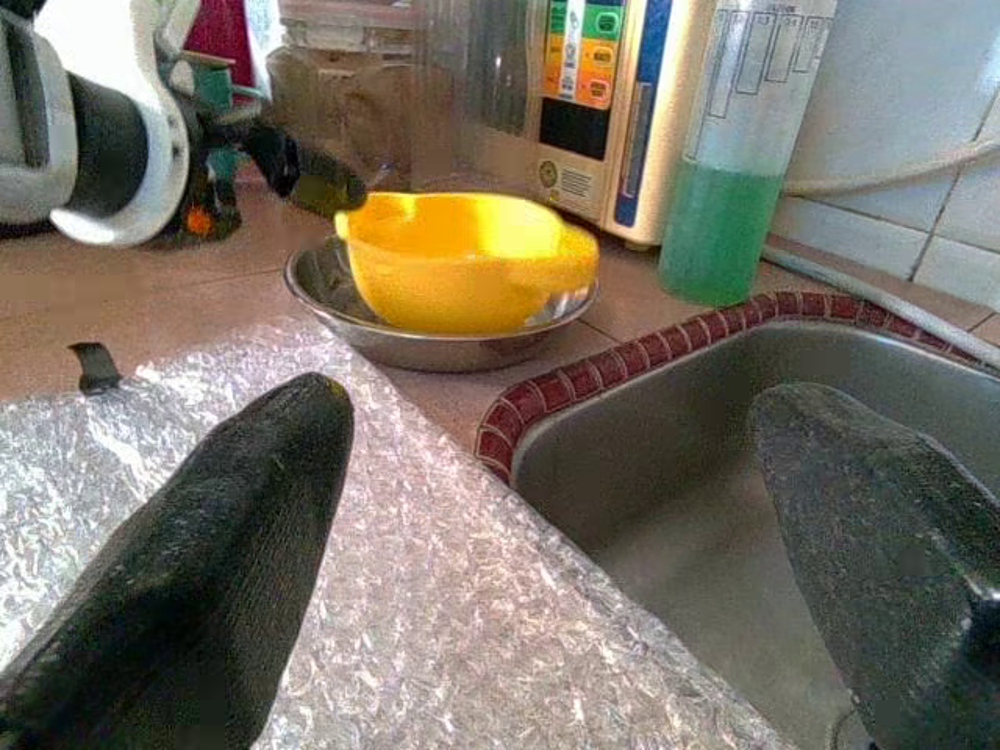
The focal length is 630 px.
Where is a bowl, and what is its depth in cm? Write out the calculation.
Pixel: (471, 264)
Endpoints: (350, 262), (595, 265)
Size in the image = √((595 - 350)² + (265 - 262)²) = 245 px
Real size ≈ 11.2 cm
Depth = focal length × real size / size in the image = 630 × 11.2 / 245 = 28.8 cm
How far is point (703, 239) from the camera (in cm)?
37.7
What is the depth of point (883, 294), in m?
0.406
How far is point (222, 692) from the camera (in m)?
0.062
